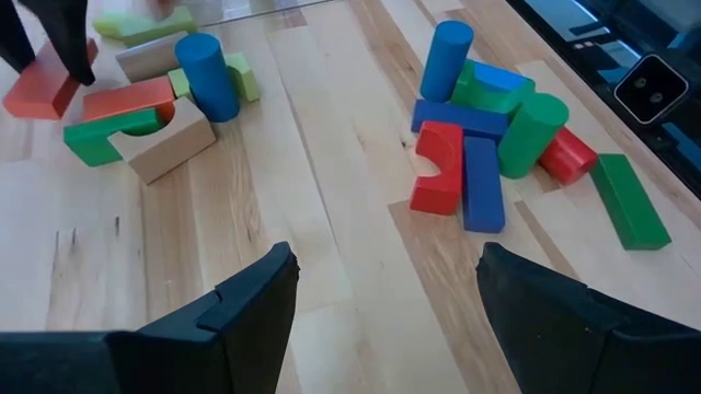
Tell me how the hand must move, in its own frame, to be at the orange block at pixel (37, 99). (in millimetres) 230 mm to the left, 38 mm up, 155 mm forward
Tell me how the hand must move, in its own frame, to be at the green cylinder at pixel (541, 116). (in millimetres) 109 mm to the right, 29 mm up, 134 mm forward
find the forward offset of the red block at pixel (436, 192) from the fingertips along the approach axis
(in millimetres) 123 mm
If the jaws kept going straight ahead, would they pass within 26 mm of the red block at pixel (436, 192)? no
